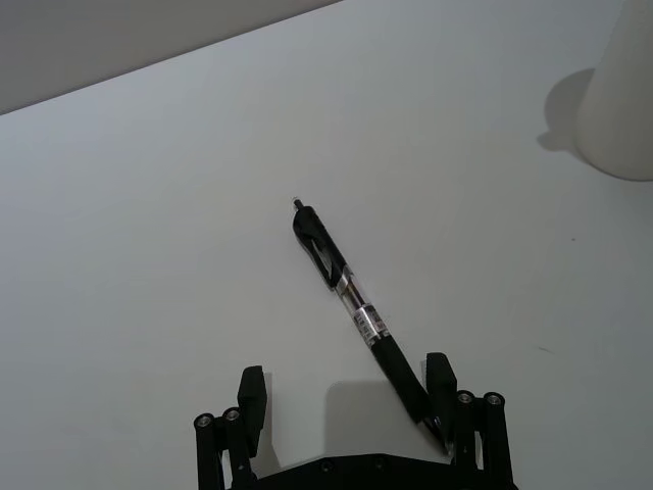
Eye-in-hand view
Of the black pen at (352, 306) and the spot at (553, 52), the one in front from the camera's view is the black pen at (352, 306).
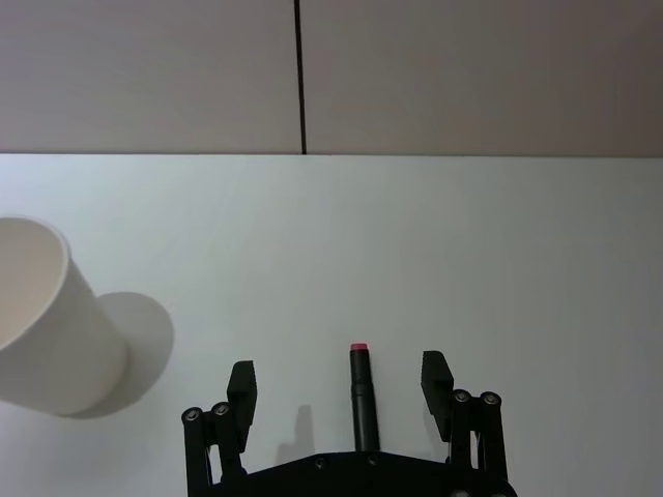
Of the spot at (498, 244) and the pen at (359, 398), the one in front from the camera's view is the pen at (359, 398).
